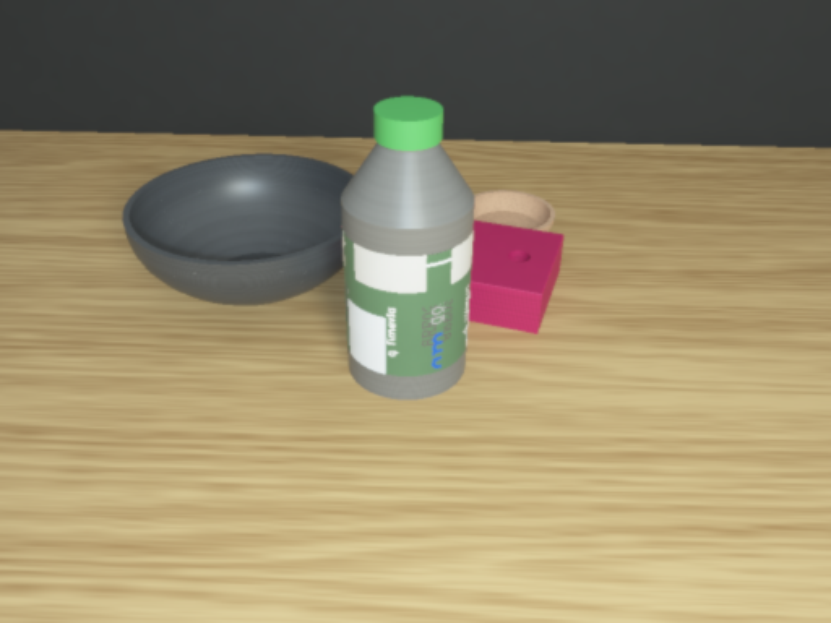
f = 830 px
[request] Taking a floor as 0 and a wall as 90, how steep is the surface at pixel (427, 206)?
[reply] Roughly 57°.
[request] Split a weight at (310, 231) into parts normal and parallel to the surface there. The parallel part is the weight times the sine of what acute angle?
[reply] Roughly 38°.
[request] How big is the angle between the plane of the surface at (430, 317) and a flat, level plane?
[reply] Roughly 90°.
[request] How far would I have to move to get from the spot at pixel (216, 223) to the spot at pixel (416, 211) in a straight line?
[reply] Roughly 21.1 centimeters.
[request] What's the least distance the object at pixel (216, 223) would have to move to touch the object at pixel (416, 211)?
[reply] Roughly 2.2 centimeters.
